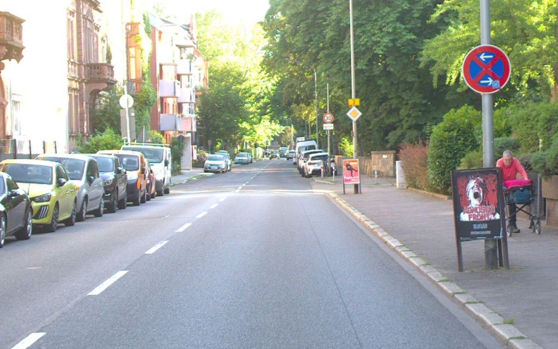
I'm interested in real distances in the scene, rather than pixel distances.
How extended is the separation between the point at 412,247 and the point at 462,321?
8900 mm

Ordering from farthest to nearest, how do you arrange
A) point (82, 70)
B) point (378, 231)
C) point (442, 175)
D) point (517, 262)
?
1. point (82, 70)
2. point (442, 175)
3. point (378, 231)
4. point (517, 262)

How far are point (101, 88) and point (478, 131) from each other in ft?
114

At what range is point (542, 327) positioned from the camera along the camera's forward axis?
11.6m

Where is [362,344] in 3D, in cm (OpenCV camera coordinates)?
(67, 135, 1102)

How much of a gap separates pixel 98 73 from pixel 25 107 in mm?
19084

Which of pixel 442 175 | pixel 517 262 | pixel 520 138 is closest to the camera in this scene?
pixel 517 262

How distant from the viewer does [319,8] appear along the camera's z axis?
2998 inches

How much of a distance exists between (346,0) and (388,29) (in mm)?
4233

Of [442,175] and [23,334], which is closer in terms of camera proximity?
[23,334]

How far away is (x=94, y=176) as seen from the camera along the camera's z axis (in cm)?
3354

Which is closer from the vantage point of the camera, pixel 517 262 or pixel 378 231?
pixel 517 262

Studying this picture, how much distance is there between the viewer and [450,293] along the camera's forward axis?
1523 centimetres

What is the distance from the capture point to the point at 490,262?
18.2m

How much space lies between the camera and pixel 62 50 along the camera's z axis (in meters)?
59.4

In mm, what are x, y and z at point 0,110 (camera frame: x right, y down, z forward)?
(-9477, -2152, 46862)

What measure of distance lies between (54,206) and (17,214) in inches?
157

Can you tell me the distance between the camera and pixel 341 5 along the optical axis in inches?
2930

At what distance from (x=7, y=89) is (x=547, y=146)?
1096 inches

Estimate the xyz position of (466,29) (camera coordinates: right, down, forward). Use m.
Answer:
(8.81, -6.78, 64.73)

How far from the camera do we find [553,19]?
5954 cm

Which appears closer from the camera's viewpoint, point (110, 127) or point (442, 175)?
point (442, 175)

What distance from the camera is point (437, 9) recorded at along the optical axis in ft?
235
